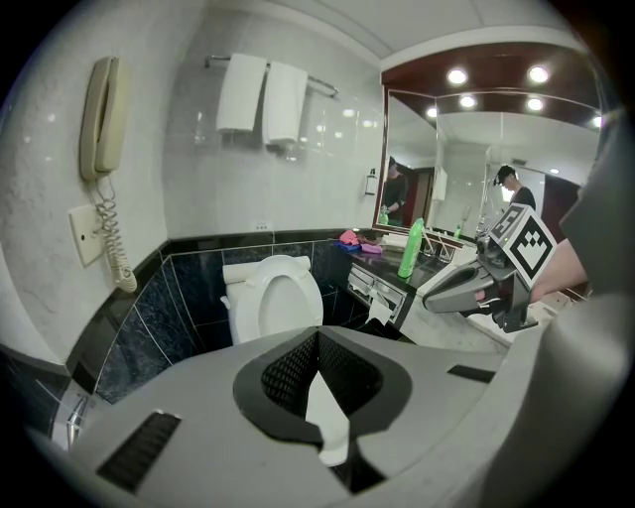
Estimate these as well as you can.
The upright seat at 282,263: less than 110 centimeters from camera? yes
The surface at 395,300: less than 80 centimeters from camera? yes
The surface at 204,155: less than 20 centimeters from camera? no
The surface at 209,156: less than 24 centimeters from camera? no
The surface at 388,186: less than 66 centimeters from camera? no
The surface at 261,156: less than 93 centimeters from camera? yes
